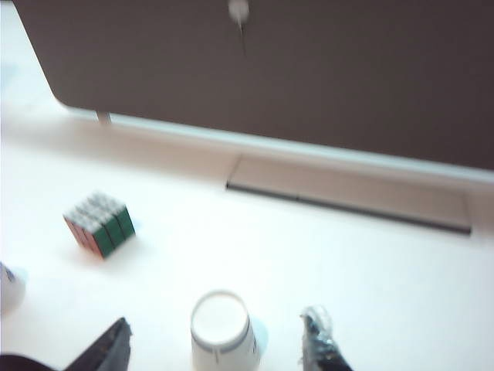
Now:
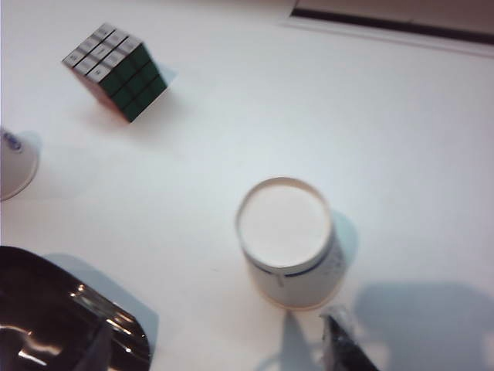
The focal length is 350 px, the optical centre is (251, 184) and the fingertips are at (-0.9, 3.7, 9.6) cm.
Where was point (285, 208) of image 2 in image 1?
[221, 309]
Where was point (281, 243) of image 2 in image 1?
[218, 329]
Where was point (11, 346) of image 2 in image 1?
out of view
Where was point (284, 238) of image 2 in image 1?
[220, 326]
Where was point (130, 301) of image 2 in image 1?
out of view
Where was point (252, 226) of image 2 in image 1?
[201, 319]
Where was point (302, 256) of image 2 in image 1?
[231, 335]
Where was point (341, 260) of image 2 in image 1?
[256, 348]
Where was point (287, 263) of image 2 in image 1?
[222, 340]
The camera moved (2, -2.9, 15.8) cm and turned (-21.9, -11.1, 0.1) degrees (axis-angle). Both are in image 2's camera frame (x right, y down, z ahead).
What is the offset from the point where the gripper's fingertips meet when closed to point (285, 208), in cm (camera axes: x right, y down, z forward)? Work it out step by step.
In image 1: (221, 309)
Lens distortion: small, but the point shifts too little to triangulate reliably
Estimated depth ≈ 19.3 cm
Right of the camera = (x − centre x) × depth / focal length = (285 − 251) × 19.3 / 350 = 1.9 cm
Down from the camera = (y − centre y) × depth / focal length = (208 − 184) × 19.3 / 350 = 1.3 cm
From the fingertips = (right, down, depth) − fingertips = (1.9, 1.3, 19.3) − (-0.9, 3.7, 9.6) = (2.8, -2.4, 9.7) cm
Between the fingers? no
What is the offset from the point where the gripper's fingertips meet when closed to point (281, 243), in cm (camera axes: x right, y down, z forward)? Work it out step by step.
In image 1: (218, 329)
Lens distortion: small
With the camera's turn undone = (218, 329) rotated by (21.9, 11.1, -0.1) degrees = (287, 187)
Disparity in y = 187 − 243 = -56 px
Pixels from centre = 187 − 184 = 3 px
Depth = (focal length × move down − pixels from centre × move ahead) / disparity = (350 × (-2.9) − 3 × 15.8) / (-56) = (-1015 − 47.4) / (-56) = -1062.4 / (-56) = 19.0 cm
Right of the camera = (x − centre x) × depth / focal length = (281 − 251) × 19.0 / 350 = 1.6 cm
Down from the camera = (y − centre y) × depth / focal length = (243 − 184) × 19.0 / 350 = 3.2 cm
From the fingertips = (right, down, depth) − fingertips = (1.6, 3.2, 19.0) − (-0.9, 3.7, 9.6) = (2.5, -0.5, 9.4) cm
Between the fingers? no
